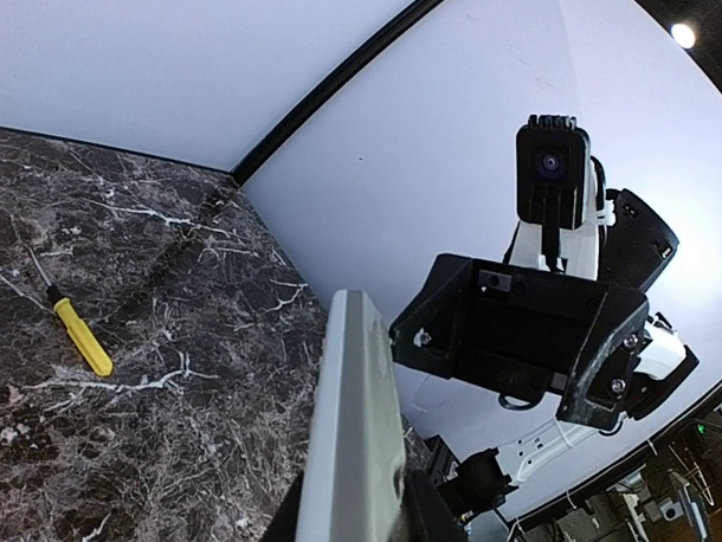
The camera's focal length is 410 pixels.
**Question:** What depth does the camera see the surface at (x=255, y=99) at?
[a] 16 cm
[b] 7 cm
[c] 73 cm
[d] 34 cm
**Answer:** c

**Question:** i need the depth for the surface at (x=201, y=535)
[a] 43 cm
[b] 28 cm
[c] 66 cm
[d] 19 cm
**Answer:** b

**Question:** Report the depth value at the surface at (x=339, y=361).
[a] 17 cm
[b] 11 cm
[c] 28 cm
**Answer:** b

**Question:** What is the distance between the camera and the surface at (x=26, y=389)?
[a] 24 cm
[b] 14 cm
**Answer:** a

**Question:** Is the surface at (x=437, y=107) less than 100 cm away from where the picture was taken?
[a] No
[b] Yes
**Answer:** b

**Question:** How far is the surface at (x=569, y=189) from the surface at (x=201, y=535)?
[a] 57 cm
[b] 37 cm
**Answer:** b

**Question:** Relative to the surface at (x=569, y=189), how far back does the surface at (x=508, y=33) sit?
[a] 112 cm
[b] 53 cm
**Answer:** b

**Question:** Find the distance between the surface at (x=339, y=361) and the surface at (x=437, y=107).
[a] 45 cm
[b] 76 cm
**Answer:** b

